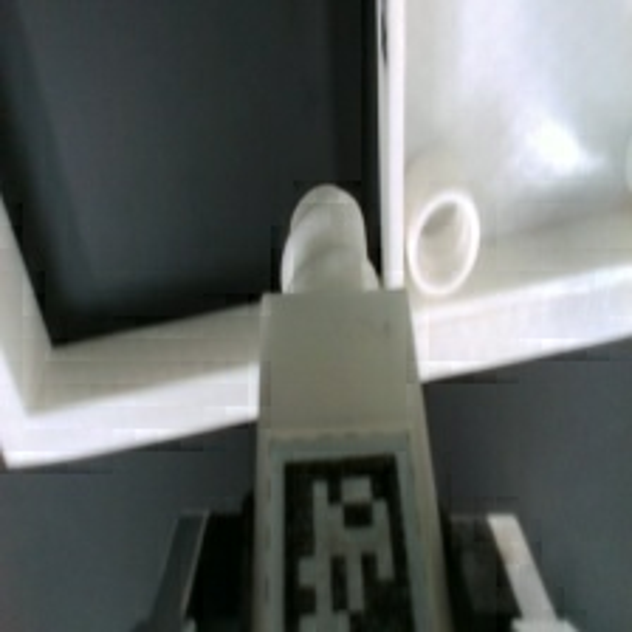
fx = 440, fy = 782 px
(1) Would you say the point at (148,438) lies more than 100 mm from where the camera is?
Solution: Yes
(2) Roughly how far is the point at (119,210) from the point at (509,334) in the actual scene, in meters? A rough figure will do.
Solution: About 0.20 m.
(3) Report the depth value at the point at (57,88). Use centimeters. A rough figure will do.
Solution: It's about 20 cm away.
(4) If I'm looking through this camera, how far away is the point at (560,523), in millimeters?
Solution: The point at (560,523) sits about 326 mm away.
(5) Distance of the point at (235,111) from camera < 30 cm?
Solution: Yes
